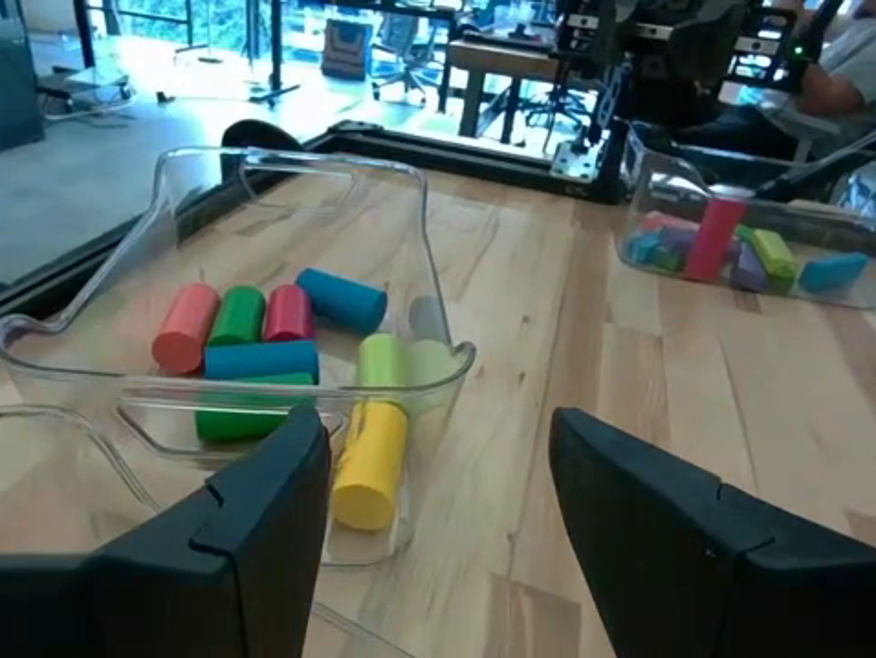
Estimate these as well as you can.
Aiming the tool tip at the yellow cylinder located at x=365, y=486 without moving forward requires 19 millimeters left and 98 millimeters down.
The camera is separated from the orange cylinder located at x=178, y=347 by 346 millimeters.
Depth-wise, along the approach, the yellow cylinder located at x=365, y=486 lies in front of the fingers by 129 millimeters.
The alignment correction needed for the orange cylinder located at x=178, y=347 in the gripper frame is 131 millimeters left and 69 millimeters down.
